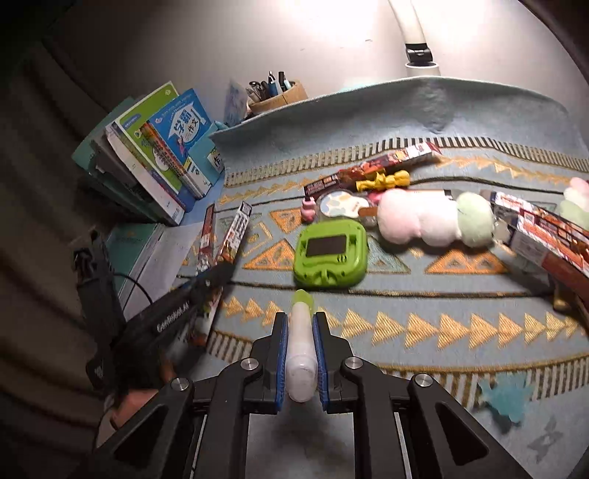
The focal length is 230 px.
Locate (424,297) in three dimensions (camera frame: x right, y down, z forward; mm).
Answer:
(102, 29, 162)

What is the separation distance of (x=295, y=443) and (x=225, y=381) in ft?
0.423

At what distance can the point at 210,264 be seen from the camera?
27.4 centimetres

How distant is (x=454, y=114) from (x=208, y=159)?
0.462m

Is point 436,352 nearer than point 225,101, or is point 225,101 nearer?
point 436,352

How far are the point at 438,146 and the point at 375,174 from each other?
0.103m

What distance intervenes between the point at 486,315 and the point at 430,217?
0.314 ft

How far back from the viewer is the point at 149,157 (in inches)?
12.69

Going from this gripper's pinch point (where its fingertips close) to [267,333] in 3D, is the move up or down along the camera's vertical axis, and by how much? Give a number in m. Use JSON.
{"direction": "down", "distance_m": 0.031}

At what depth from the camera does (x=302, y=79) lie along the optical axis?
11.37 inches

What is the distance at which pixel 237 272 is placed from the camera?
26.8 centimetres

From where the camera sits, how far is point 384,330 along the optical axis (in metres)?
0.163

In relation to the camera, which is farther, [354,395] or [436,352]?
[436,352]

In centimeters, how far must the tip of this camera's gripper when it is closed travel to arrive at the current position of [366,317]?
7.2

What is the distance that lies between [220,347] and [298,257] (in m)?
0.126

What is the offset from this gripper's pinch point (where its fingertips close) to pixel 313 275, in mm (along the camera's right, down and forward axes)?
(13, -24, 70)

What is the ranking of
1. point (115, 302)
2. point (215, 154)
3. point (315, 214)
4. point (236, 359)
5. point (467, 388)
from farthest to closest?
point (215, 154), point (315, 214), point (236, 359), point (115, 302), point (467, 388)

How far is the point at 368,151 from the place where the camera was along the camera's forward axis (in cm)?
27.7

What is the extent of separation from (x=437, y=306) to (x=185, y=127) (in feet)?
1.621

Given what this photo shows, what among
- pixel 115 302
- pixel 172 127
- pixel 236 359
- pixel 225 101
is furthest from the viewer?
pixel 225 101

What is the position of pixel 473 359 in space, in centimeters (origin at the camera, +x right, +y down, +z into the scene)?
(12.9, 7.2, 11.7)

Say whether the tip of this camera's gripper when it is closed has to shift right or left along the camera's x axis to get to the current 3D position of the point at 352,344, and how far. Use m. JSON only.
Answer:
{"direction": "right", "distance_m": 0.043}

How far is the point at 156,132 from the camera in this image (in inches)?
11.65

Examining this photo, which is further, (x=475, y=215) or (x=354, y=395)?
(x=475, y=215)

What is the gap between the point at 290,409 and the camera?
0.158 metres

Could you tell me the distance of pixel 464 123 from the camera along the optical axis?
202 mm

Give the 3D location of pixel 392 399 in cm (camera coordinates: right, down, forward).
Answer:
(3.2, 4.6, 6.1)
